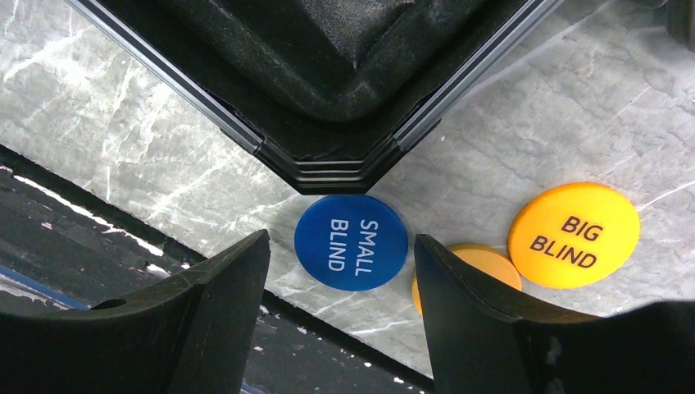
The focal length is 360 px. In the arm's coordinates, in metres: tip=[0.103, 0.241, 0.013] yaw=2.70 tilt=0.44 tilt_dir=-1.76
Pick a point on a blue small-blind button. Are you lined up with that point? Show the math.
Blue small-blind button: at (351, 235)
Where the gripper would land: (341, 237)
Error right in the image ≈ 0.004 m
Error up in the image ≈ 0.001 m
Image right, in the arm's axes = (cos(yaw), sin(yaw)) = (cos(2.70), sin(2.70)) = (-0.904, 0.427)
Image up, in the arm's axes = (-sin(yaw), cos(yaw)) = (-0.427, -0.904)
Move = error right × image right + error up × image up = 0.004 × (-0.904, 0.427) + 0.001 × (-0.427, -0.904) = (-0.004, 0.001) m
Target = tip + move = (0.103, 0.241) + (-0.004, 0.001) = (0.099, 0.242) m
Distance to move = √((-0.004)² + 0.001²) = 0.004 m
Lined up (within 0.02 m)? 0.004 < 0.02, so yes
